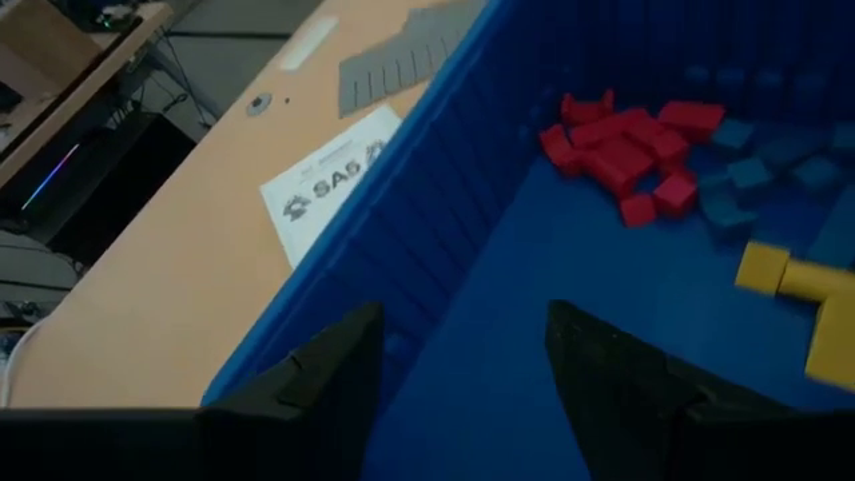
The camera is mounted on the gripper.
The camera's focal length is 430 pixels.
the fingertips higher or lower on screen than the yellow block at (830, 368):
higher
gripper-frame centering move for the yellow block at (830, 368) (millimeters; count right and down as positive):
(+299, +149)
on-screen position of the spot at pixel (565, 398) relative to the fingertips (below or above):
below
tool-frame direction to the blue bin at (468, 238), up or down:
down
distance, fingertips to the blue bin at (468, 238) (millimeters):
384
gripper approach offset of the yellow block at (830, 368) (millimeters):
184
